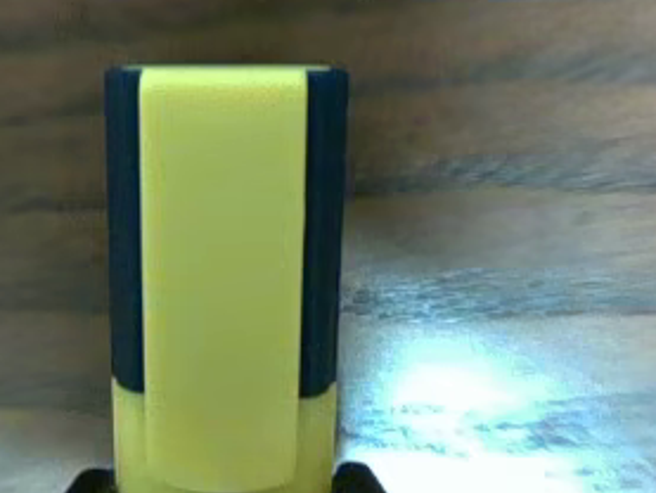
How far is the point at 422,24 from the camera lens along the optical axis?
0.292 ft

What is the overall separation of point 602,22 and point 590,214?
2.2 centimetres

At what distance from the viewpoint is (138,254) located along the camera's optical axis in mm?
73

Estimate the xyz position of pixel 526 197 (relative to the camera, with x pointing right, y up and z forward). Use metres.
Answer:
(0.023, 0.006, 0.097)

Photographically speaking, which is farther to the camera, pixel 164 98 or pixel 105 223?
pixel 105 223

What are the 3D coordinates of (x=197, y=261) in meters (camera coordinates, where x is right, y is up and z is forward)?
(-0.013, -0.001, 0.073)

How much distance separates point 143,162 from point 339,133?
0.062 feet

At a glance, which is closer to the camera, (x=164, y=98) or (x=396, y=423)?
(x=164, y=98)

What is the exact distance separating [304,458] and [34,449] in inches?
1.75

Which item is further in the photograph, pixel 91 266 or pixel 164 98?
pixel 91 266

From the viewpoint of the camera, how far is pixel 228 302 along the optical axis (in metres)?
0.07

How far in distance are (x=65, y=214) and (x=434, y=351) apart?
5.0 centimetres

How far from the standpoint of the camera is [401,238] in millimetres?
97

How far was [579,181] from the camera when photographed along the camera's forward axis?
0.10m

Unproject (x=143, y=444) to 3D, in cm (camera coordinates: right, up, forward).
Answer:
(-1.9, -2.0, 7.8)

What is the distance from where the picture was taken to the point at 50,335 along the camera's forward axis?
0.10 m

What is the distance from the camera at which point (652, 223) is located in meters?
0.10

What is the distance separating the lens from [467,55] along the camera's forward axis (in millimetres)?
91

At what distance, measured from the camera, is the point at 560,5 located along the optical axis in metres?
0.09

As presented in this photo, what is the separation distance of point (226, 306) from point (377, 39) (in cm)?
3.6

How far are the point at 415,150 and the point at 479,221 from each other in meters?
0.01
